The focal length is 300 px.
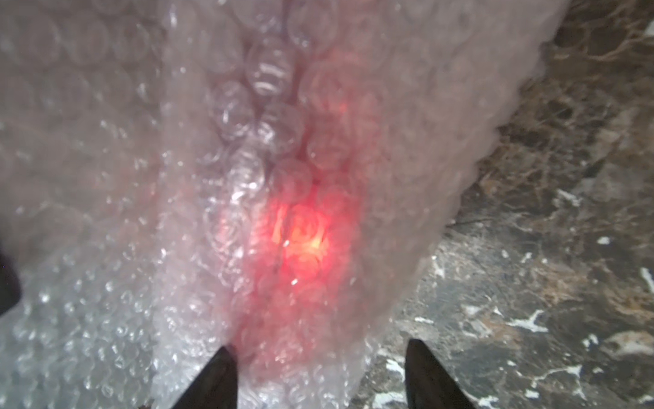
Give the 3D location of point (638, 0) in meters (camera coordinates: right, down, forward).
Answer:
(0.088, -0.054, 0.084)

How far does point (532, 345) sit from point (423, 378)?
0.082 m

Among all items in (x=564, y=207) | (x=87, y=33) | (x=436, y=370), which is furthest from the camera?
(x=564, y=207)

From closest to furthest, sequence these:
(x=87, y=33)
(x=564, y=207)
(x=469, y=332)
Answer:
1. (x=87, y=33)
2. (x=564, y=207)
3. (x=469, y=332)

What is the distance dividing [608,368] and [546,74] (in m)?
0.114

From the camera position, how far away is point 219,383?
0.262ft

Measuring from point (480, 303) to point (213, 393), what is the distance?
10.8cm

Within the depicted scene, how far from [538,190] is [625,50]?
45 mm

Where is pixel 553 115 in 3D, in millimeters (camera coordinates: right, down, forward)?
(74, -27, 100)

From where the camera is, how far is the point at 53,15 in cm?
5.6

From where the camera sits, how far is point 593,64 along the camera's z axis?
0.092 metres

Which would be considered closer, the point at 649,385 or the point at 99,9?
the point at 99,9

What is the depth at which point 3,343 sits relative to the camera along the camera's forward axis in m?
0.072

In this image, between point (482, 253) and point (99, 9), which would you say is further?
point (482, 253)

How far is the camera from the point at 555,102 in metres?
0.098

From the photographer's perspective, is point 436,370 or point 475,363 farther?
point 475,363

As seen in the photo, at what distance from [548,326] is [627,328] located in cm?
2.6

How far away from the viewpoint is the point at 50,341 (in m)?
0.082

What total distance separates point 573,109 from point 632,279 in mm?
64

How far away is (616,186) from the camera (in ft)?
0.339

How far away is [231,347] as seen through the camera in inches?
4.02

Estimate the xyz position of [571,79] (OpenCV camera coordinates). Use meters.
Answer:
(0.077, -0.037, 0.095)

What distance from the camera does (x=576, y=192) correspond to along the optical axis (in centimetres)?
10.7
